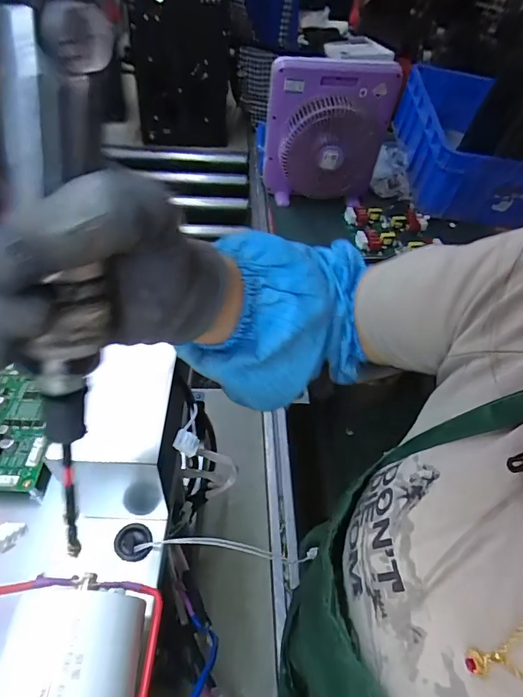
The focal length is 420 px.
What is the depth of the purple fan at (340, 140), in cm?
108.4
